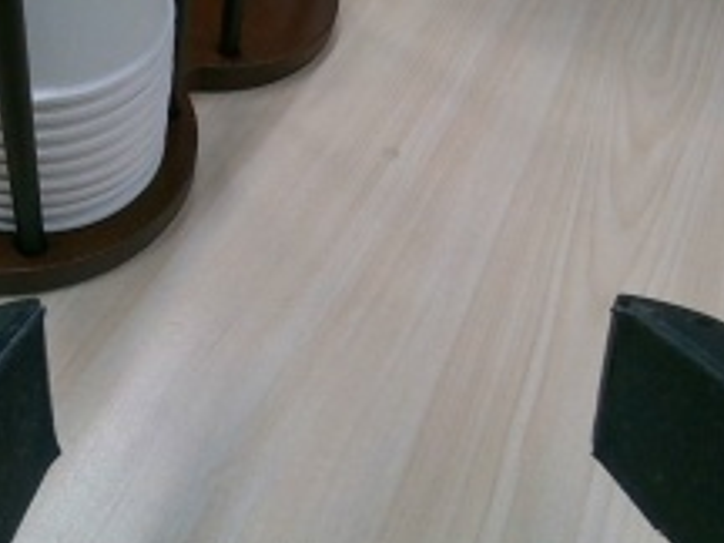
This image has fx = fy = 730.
pixel (x=692, y=98) vs pixel (x=521, y=246) depth delta: 0.075 m
pixel (x=202, y=105) vs pixel (x=58, y=373) depth delta: 0.069 m
pixel (x=400, y=98) vs pixel (x=661, y=383) depth delta: 0.180 m
pixel (x=202, y=105) ↔ pixel (x=692, y=98) distance: 0.198 m
pixel (x=72, y=41) camera depth: 0.143 m
true distance pixel (x=661, y=383) to pixel (x=521, y=246): 0.154 m
